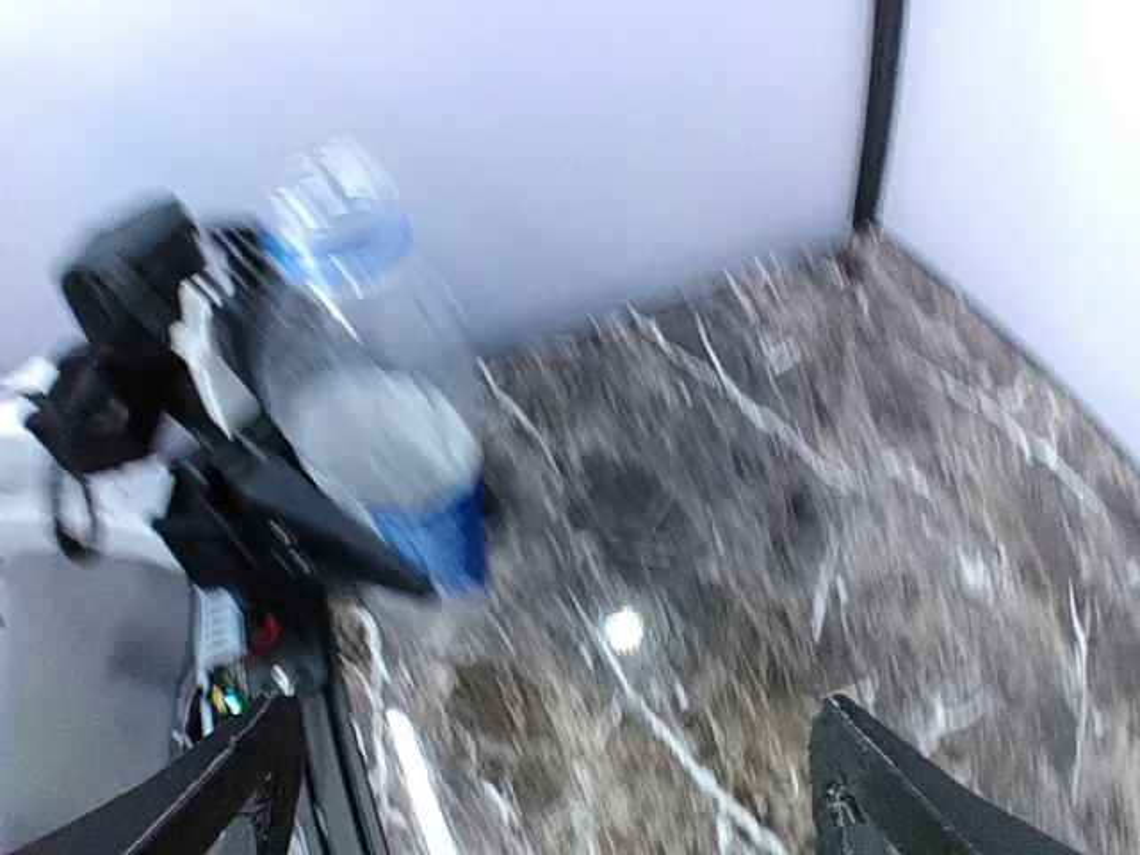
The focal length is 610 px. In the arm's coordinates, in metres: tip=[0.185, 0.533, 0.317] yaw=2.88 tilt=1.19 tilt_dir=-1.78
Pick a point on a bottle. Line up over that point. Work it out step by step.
Bottle: at (366, 374)
Spot straight below the gripper: (622, 842)
Offset right in the image ≈ -0.048 m
Offset up in the image ≈ 0.087 m
Image right, in the arm's axes = (cos(yaw), sin(yaw)) = (cos(2.88), sin(2.88)) = (-0.966, 0.259)
Image up, in the arm's axes = (-sin(yaw), cos(yaw)) = (-0.259, -0.966)
Move = offset right × image right + offset up × image up = -0.048 × (-0.966, 0.259) + 0.087 × (-0.259, -0.966) = (0.024, -0.096) m
Target = tip + move = (0.185, 0.533) + (0.024, -0.096) = (0.209, 0.437) m
Length of the move = √(0.024² + (-0.096)²) = 0.099 m
Lined up before moving (within 0.02 m)? 0.099 ≥ 0.02, so no
